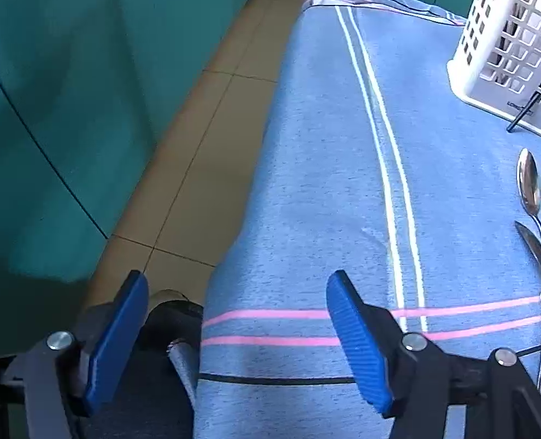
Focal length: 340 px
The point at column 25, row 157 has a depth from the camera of 35.4cm.
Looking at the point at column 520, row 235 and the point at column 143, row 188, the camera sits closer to the point at column 520, row 235.
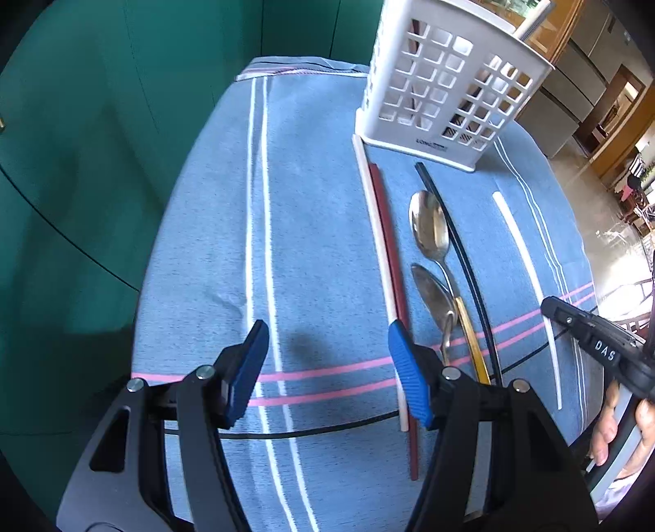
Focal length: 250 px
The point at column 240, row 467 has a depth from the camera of 10.4cm.
